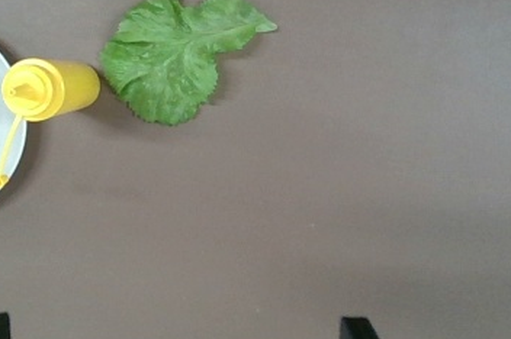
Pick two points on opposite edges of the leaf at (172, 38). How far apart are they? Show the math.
Actual size ≈ 10.4 cm
Opposite edges: (136, 5), (217, 80)
Size in the image = sqrt((217 - 136)^2 + (80 - 5)^2) = 110 px
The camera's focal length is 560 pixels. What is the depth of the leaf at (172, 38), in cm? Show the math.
Distance = focal length * actual size / size in the image = 560 * 10.4 / 110 = 52.9 cm
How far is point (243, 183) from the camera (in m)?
0.568
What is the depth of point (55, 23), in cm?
55.7
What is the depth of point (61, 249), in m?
0.580
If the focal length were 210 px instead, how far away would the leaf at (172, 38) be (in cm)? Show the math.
Distance = focal length * actual size / size in the image = 210 * 10.4 / 110 = 19.9 cm
